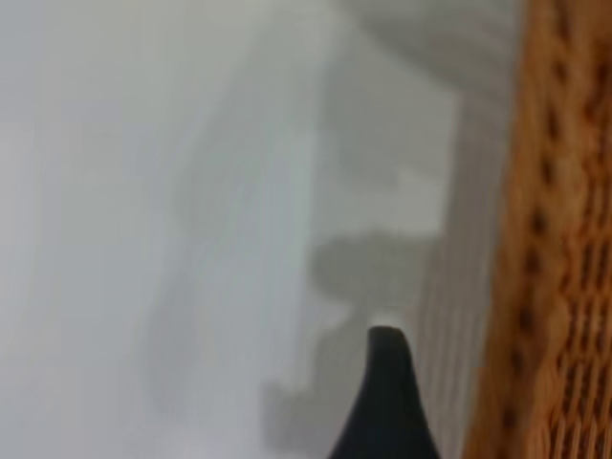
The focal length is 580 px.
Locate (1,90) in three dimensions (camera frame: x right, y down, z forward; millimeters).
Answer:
(-133, -62, 252)

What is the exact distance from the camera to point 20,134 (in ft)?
0.822

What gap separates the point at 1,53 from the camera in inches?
9.96

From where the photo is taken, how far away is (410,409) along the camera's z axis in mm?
94

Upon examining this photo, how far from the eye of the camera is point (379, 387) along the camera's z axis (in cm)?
10.0

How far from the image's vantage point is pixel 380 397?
0.097 m

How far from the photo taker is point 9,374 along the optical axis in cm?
24.9

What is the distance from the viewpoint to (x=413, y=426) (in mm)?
89

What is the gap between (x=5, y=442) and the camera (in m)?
0.246

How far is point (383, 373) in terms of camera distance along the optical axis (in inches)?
4.11

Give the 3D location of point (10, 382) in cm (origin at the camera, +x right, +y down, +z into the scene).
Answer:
(-12.7, 6.2, 24.9)
